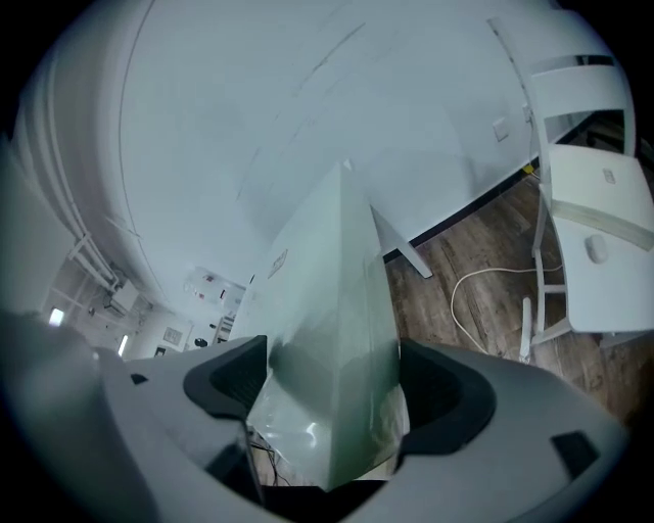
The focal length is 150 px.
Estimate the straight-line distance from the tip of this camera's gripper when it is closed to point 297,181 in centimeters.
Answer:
74.5

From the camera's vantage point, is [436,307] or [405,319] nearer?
[436,307]

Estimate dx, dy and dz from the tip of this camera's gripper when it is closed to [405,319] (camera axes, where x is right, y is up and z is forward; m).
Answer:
(0.462, -0.290, 0.718)

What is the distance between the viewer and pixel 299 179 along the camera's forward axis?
0.682 m

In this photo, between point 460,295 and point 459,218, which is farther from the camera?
point 459,218

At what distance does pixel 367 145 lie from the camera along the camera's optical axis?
1.801 feet

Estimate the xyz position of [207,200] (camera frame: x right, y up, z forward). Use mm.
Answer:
(-726, 366, 761)

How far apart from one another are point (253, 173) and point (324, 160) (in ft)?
1.144

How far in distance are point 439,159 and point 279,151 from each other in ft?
2.411

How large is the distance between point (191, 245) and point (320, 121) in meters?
1.378

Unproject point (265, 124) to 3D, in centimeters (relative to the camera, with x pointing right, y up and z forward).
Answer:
(-25.7, 56.2, 48.2)

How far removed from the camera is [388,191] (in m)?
0.711

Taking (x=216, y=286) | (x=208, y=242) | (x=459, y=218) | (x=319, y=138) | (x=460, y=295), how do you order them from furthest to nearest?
(x=216, y=286)
(x=208, y=242)
(x=459, y=218)
(x=460, y=295)
(x=319, y=138)

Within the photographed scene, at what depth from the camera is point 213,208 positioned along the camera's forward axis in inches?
31.86

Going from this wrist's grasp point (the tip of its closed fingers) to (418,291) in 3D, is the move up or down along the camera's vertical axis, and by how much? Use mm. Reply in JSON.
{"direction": "down", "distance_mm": 131}

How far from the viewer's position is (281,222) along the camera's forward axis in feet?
2.914

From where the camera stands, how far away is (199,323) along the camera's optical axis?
3468 millimetres

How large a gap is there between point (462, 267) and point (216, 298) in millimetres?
2059

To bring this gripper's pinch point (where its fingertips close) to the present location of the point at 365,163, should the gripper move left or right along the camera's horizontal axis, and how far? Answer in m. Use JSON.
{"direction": "right", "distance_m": 0.174}

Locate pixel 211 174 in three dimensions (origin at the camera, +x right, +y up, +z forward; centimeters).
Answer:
(-61.8, 46.0, 63.6)

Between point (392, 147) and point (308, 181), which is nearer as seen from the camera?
point (392, 147)

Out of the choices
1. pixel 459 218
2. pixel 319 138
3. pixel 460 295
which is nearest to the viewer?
pixel 319 138

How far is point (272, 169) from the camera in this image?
25.23 inches

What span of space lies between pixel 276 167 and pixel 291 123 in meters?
0.210

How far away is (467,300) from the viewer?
61.6cm

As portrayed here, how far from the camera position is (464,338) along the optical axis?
21.62 inches

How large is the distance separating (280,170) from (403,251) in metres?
0.704
